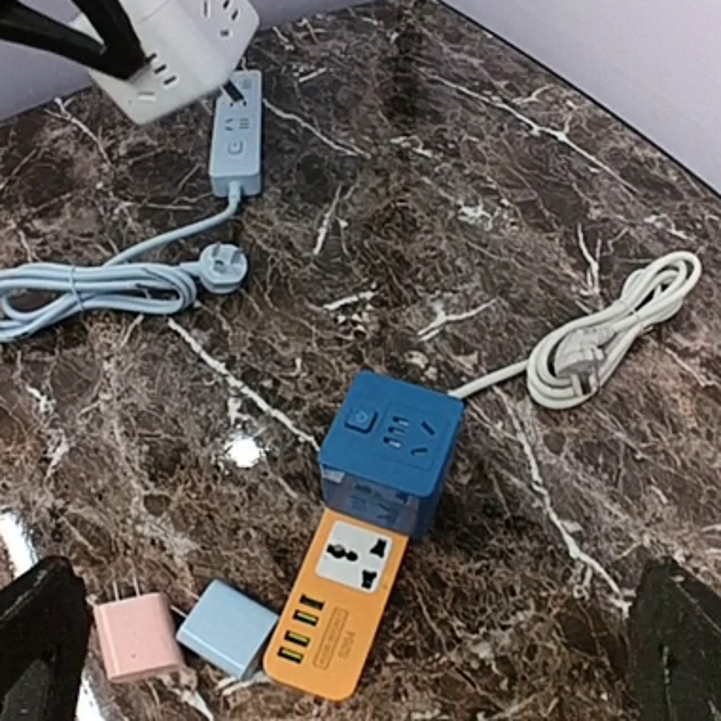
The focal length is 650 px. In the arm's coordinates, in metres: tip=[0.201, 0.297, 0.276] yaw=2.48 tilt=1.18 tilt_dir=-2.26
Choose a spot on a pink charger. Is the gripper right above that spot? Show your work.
Pink charger: at (135, 629)
Going straight down, the gripper lands at: (340, 713)
Error right in the picture ≈ -0.109 m
Error up in the picture ≈ 0.036 m
Picture right, in the arm's axes = (cos(yaw), sin(yaw)) = (cos(2.48), sin(2.48)) = (-0.789, 0.614)
Picture up, in the arm's axes = (-sin(yaw), cos(yaw)) = (-0.614, -0.789)
Move = error right × picture right + error up × picture up = -0.109 × (-0.789, 0.614) + 0.036 × (-0.614, -0.789) = (0.064, -0.095) m
Goal = tip + move = (0.201, 0.297) + (0.064, -0.095) = (0.265, 0.202) m
Distance to move = √(0.064² + (-0.095)²) = 0.115 m
Lined up (within 0.02 m)? 0.115 ≥ 0.02, so no
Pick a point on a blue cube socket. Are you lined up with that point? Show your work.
Blue cube socket: at (390, 439)
Going straight down, the gripper lands at: (340, 713)
Error right in the picture ≈ 0.022 m
Error up in the picture ≈ 0.125 m
Picture right, in the arm's axes = (cos(yaw), sin(yaw)) = (cos(2.48), sin(2.48)) = (-0.789, 0.614)
Picture up, in the arm's axes = (-sin(yaw), cos(yaw)) = (-0.614, -0.789)
Move = error right × picture right + error up × picture up = 0.022 × (-0.789, 0.614) + 0.125 × (-0.614, -0.789) = (-0.094, -0.085) m
Goal = tip + move = (0.201, 0.297) + (-0.094, -0.085) = (0.107, 0.212) m
Distance to move = √((-0.094)² + (-0.085)²) = 0.127 m
Lined up (within 0.02 m)? 0.127 ≥ 0.02, so no
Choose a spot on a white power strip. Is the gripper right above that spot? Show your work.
White power strip: at (193, 17)
Going straight down, the gripper lands at: (340, 713)
Error right in the picture ≈ -0.062 m
Error up in the picture ≈ 0.202 m
Picture right, in the arm's axes = (cos(yaw), sin(yaw)) = (cos(2.48), sin(2.48)) = (-0.789, 0.614)
Picture up, in the arm's axes = (-sin(yaw), cos(yaw)) = (-0.614, -0.789)
Move = error right × picture right + error up × picture up = -0.062 × (-0.789, 0.614) + 0.202 × (-0.614, -0.789) = (-0.075, -0.197) m
Goal = tip + move = (0.201, 0.297) + (-0.075, -0.197) = (0.126, 0.100) m
Distance to move = √((-0.075)² + (-0.197)²) = 0.211 m
Lined up (within 0.02 m)? 0.211 ≥ 0.02, so no
